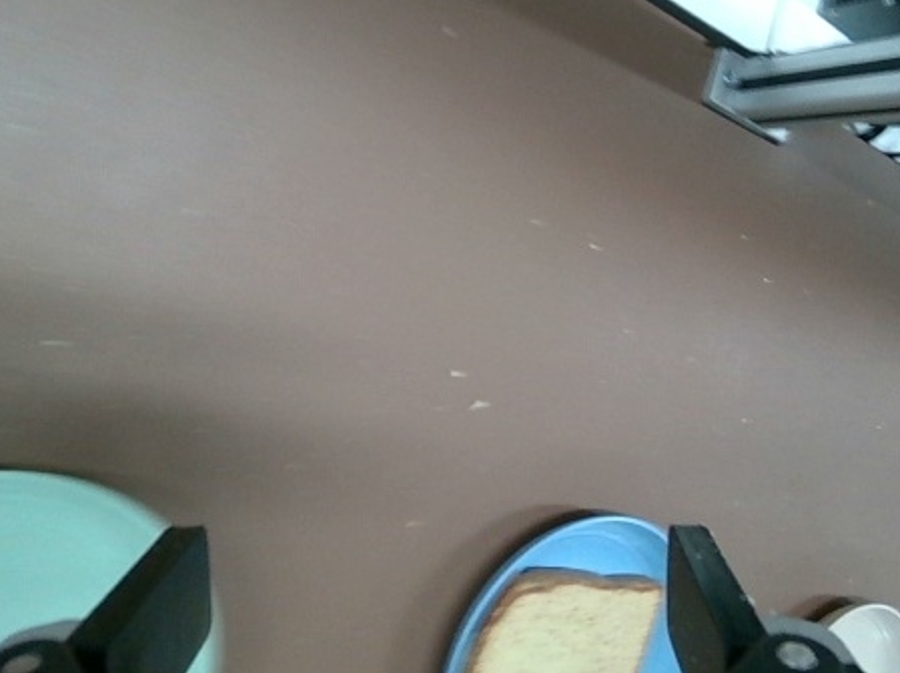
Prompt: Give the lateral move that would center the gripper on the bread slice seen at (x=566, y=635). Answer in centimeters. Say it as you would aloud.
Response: Six centimetres right.

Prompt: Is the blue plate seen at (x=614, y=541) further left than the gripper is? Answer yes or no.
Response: No.

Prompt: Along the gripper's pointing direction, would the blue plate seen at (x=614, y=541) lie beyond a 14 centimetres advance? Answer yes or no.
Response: Yes.

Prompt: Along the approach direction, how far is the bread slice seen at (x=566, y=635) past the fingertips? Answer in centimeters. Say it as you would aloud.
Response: Twenty-nine centimetres.

